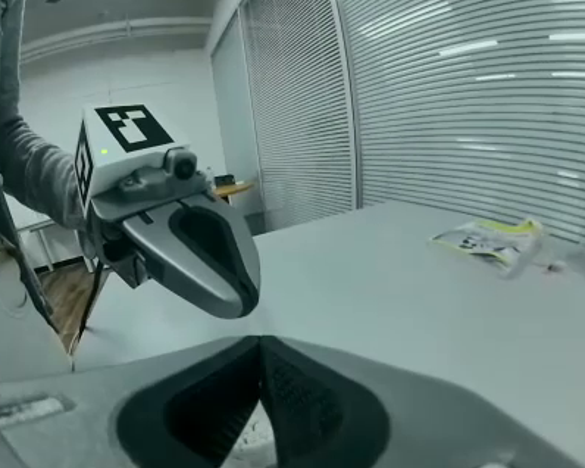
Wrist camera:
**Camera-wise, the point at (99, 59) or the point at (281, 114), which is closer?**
point at (281, 114)

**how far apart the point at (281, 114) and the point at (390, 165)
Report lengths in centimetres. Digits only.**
94.4

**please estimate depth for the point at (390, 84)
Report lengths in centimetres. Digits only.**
77.7

